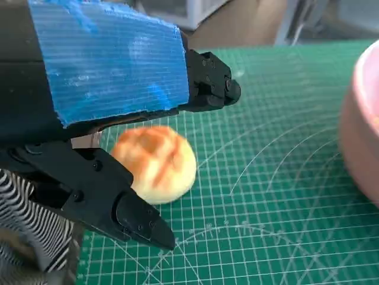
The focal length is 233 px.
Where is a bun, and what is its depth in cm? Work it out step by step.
Location: (155, 162)
Opposite edges: (137, 127), (179, 196)
Size in the image = sqrt((179 - 137)^2 + (196 - 127)^2) = 81 px
True size: about 7.3 cm
Distance = focal length * true size / size in the image = 233 * 7.3 / 81 = 21.0 cm
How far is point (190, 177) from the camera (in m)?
0.211
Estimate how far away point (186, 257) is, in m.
0.196
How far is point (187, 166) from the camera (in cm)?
20.9
